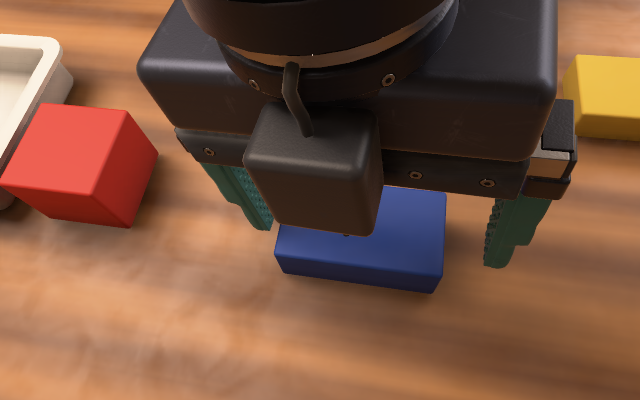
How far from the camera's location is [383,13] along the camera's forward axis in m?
0.082

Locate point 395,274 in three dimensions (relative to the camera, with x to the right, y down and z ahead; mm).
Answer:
(40, 39, 234)

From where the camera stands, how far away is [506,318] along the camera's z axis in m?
0.249

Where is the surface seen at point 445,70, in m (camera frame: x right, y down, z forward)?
(0.029, -0.030, 0.103)

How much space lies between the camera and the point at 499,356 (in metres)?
0.240

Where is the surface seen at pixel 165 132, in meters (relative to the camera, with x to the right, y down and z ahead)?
(-0.113, -0.049, 0.325)

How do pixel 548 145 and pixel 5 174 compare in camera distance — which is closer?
pixel 548 145

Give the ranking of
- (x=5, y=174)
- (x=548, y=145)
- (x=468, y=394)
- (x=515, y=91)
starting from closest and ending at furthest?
(x=515, y=91), (x=548, y=145), (x=468, y=394), (x=5, y=174)

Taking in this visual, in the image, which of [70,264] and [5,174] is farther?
[70,264]

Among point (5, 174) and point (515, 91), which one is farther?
point (5, 174)

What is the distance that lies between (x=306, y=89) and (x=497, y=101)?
0.043 meters

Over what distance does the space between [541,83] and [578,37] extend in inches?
11.62

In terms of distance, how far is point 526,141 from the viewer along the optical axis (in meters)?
0.109

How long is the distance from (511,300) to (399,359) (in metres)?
0.073

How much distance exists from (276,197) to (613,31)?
13.33 inches

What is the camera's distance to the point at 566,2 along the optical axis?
351 mm

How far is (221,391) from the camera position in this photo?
0.243m

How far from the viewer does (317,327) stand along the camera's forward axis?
25.4 centimetres

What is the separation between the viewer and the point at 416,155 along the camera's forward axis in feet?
0.415

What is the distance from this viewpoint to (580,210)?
27.3 centimetres

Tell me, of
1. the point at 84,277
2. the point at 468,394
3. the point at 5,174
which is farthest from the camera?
the point at 84,277

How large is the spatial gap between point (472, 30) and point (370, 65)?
31mm

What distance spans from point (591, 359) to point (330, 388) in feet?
0.458
